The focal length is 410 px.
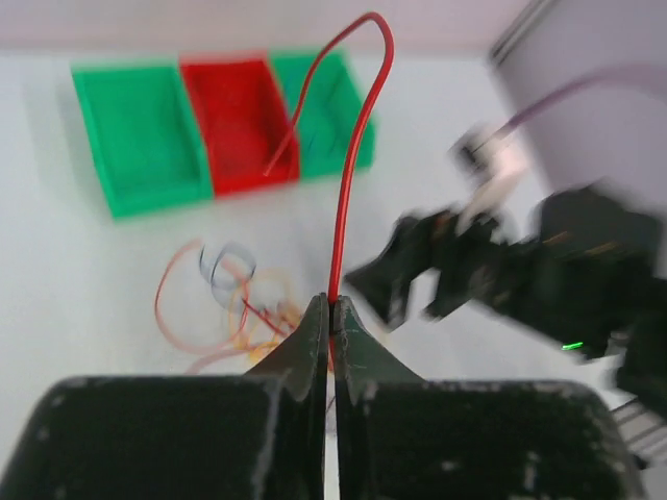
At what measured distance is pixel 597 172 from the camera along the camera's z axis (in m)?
0.743

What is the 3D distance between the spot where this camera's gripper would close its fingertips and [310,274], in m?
0.422

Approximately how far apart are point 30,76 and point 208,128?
0.235 metres

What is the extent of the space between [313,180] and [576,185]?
0.526m

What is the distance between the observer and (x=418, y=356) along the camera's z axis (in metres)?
0.580

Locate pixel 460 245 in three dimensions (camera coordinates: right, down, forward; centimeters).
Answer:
(9.6, -0.6, 31.6)

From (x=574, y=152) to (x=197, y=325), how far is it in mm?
740

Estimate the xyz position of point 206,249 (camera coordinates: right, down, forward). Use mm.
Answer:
(-172, -5, 536)

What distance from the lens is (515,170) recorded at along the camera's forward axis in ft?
0.979

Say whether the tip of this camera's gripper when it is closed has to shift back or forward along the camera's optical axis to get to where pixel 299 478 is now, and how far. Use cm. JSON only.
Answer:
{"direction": "back", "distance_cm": 9.4}

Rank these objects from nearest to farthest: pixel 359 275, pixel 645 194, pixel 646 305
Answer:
pixel 646 305
pixel 359 275
pixel 645 194

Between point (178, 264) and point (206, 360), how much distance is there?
12.8cm

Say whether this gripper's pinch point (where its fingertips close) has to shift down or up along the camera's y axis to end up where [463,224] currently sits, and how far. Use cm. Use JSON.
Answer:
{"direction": "up", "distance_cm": 4.0}

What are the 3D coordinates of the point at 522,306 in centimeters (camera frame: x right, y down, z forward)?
(13.4, 3.9, 29.2)

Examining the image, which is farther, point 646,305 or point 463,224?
point 463,224

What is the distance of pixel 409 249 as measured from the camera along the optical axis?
31.3cm

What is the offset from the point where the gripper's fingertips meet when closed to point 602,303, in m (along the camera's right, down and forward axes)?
(0.165, 0.013, 0.098)

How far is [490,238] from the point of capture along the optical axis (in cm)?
31.9

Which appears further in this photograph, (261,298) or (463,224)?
(261,298)

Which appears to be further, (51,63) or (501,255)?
(51,63)

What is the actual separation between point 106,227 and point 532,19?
84.6 centimetres

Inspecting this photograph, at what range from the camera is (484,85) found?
0.827 meters

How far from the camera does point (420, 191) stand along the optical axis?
2.238ft

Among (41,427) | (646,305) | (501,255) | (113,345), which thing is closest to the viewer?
(41,427)

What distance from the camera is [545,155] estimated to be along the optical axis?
0.829 metres

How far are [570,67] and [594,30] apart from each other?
0.065 m

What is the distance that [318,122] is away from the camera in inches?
25.93
